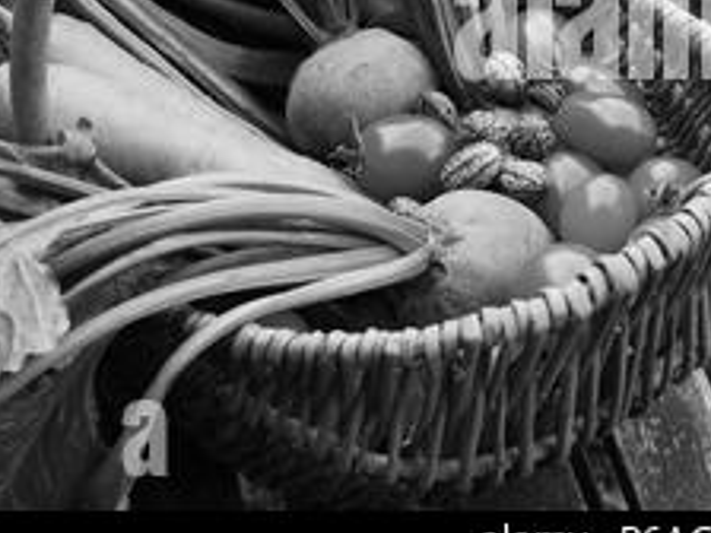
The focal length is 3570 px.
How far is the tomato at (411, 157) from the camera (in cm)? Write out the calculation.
Endpoints: (359, 148), (455, 148)
Actual span ≈ 3.3 cm
Span in the image = 455 - 359 = 96 px
Depth = focal length × actual span / span in the image = 3570 × 3.3 / 96 = 122.7 cm
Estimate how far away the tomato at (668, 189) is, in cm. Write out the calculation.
Endpoints: (636, 197), (698, 169)
Actual span ≈ 2.4 cm
Span in the image = √((698 - 636)² + (197 - 169)²) = 68 px
Depth = focal length × actual span / span in the image = 3570 × 2.4 / 68 = 126.0 cm
